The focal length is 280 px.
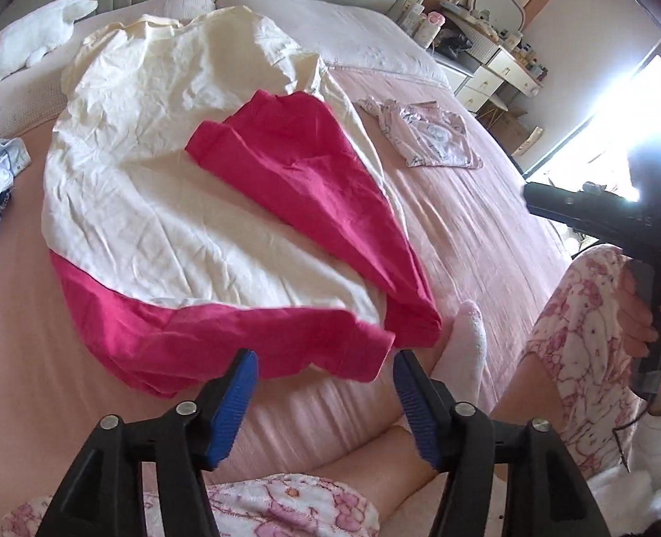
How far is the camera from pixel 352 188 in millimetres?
311

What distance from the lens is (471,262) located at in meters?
0.373

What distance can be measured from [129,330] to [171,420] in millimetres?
148

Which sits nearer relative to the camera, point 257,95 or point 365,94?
point 257,95

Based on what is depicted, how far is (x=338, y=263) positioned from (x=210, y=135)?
0.669 ft

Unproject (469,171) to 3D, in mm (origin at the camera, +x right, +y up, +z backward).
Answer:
(281, 198, -490)

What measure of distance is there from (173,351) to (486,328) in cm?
36.3

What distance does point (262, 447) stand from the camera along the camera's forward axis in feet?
0.619

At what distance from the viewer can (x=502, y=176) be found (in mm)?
563

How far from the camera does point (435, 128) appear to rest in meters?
0.470

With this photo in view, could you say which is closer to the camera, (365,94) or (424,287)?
(424,287)

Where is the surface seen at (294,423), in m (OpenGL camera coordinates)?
(-0.030, -0.130, -0.207)

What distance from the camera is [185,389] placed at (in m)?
0.183

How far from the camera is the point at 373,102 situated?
447mm

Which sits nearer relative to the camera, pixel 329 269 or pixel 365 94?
pixel 329 269

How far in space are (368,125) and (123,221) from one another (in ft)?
1.293

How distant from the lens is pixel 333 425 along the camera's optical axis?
0.217m

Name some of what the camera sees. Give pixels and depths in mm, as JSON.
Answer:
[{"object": "bed", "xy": [486, 242], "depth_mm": 409}, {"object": "cream-and-pink garment", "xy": [169, 188], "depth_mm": 255}]
